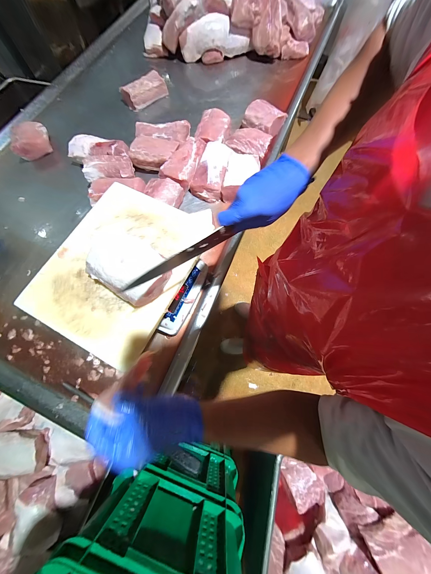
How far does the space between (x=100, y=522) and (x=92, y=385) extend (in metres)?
0.272

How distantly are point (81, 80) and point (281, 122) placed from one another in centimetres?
106.6

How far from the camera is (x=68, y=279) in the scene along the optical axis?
44.5 centimetres

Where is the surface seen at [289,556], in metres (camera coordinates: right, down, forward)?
(0.225, 0.815, 0.586)

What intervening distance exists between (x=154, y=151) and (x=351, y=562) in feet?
4.673

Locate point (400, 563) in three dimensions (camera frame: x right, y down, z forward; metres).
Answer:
(0.490, 0.733, 0.514)

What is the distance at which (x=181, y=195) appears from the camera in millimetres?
711

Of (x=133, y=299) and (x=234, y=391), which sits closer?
(x=133, y=299)

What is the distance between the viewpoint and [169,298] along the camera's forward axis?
1.403 feet

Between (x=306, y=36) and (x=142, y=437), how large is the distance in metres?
1.691

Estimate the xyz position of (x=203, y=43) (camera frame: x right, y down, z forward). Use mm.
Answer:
(-61, -1198, 953)

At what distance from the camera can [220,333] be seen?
1404 mm

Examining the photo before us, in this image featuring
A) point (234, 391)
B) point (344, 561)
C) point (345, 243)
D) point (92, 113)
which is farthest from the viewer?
point (234, 391)

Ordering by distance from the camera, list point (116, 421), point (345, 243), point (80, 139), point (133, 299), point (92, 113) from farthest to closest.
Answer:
point (92, 113) > point (80, 139) > point (133, 299) > point (116, 421) > point (345, 243)

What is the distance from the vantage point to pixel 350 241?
0.182m

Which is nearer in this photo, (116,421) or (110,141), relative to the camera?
(116,421)

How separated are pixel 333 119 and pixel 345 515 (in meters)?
1.017

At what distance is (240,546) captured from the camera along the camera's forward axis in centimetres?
43.7

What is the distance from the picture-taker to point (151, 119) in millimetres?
895

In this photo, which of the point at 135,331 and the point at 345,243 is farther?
the point at 135,331

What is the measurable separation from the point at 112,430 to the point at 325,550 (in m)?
0.804

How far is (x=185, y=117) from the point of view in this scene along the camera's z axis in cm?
89.3

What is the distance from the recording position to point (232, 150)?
737mm
